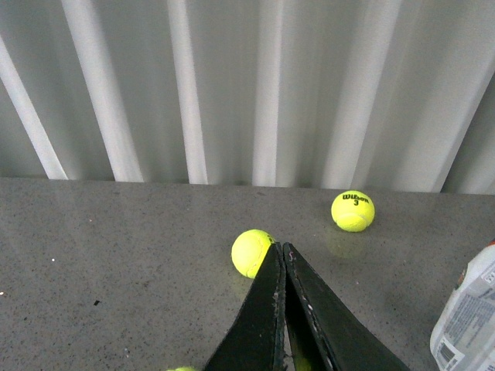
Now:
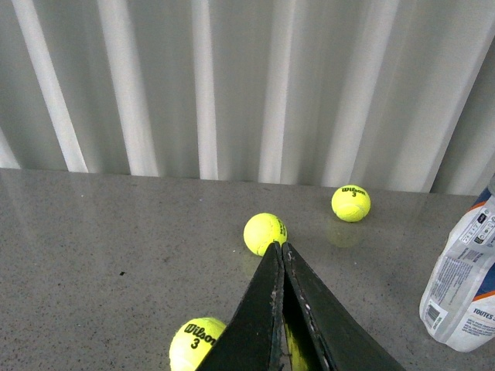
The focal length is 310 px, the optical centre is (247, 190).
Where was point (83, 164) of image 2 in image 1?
[61, 170]
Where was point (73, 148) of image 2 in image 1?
[49, 155]
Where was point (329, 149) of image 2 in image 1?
[329, 148]
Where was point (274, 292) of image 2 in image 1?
on the gripper
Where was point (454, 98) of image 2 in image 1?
[471, 89]
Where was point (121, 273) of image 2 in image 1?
[96, 303]
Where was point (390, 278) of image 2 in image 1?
[397, 301]
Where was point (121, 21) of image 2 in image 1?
[85, 12]
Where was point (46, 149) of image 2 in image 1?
[22, 155]
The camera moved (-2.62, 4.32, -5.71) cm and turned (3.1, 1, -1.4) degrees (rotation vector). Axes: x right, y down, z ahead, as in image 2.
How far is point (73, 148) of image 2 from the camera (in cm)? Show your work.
In image 1: (49, 155)
Lens distortion: small
Corrected for the turn = (49, 155) rotated by (-3.1, -1, 1.4) degrees = (43, 167)
Disparity in x = 43 - 73 = -30 px
Pixels from centre = 43 - 247 = -204 px
Depth = (focal length * move right - pixels from centre * move ahead) / disparity = (310 * (-2.62) - (-204) * (-5.71)) / (-30) = (-812.2 - 1164.84) / (-30) = -1977.04 / (-30) = 65.9 cm
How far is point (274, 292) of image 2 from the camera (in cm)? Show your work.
In image 1: it moves with the camera, so can't triangulate
Depth by eye ~ 7.5 cm
